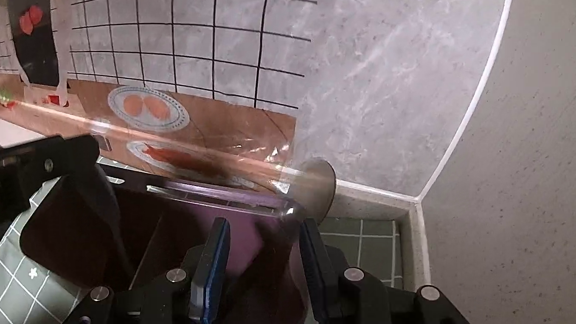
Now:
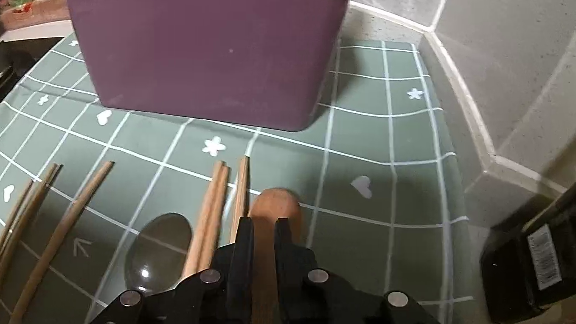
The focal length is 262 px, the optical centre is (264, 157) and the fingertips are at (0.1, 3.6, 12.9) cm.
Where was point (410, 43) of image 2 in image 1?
[391, 220]
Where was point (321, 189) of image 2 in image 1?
out of view
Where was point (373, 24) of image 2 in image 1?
[353, 205]
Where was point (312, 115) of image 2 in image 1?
out of view
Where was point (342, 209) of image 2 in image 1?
out of view
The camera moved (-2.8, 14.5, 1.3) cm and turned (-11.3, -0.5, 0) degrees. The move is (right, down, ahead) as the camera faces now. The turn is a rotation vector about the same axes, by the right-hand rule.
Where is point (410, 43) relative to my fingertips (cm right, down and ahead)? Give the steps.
In image 1: (391, 220)
Lens distortion: too large to triangulate
Estimated depth ≈ 24.2 cm
Right of the camera ≈ 16.4 cm
Down from the camera ≈ -12.9 cm
From the fingertips = (right, down, depth) - fingertips = (16.4, -12.9, 24.2) - (0.1, 3.6, 12.9) = (16.3, -16.5, 11.3) cm
Between the fingers? no
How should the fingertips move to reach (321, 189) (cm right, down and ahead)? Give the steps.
In image 1: out of view, so can't triangulate
Estimated depth ≈ 15.7 cm
Right of the camera = (x - centre x) · depth / focal length = (321 - 264) · 15.7 / 262 = 3.4 cm
Down from the camera = (y - centre y) · depth / focal length = (189 - 157) · 15.7 / 262 = 1.9 cm
From the fingertips = (right, down, depth) - fingertips = (3.4, 1.9, 15.7) - (0.1, 3.6, 12.9) = (3.3, -1.7, 2.8) cm
Between the fingers? no
